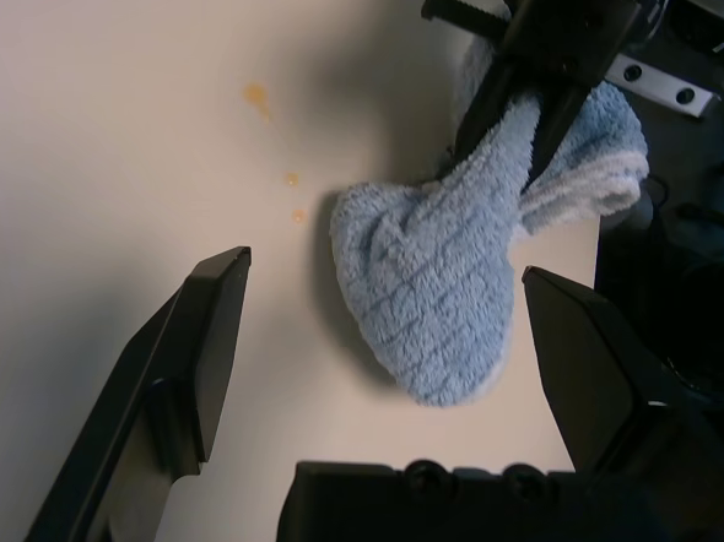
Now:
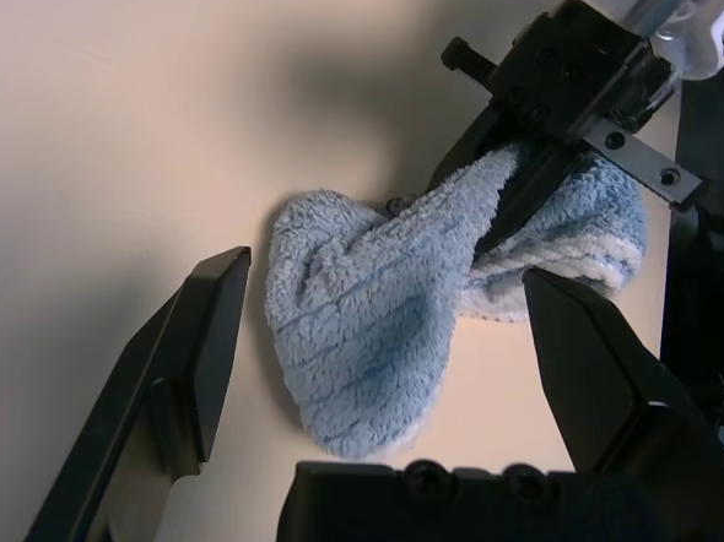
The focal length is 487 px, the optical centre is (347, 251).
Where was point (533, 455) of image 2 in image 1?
[474, 428]
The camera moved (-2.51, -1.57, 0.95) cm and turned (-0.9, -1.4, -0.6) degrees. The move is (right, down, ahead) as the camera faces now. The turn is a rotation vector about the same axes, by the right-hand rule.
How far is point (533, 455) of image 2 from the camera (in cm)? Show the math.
Match in image 1: (474, 428)
Lens distortion: small
Without the rotation = (474, 428) rotated by (0.9, 1.4, 0.6) degrees = (484, 422)
Parallax in x = 484 − 533 = -49 px
Pixels from centre = 484 − 347 = 137 px
Depth = (focal length × move right − pixels from centre × move ahead) / parallax = (487 × (-2.51) − 137 × 0.95) / (-49) = (-1222.37 − 130.15) / (-49) = -1352.52 / (-49) = 27.6 cm
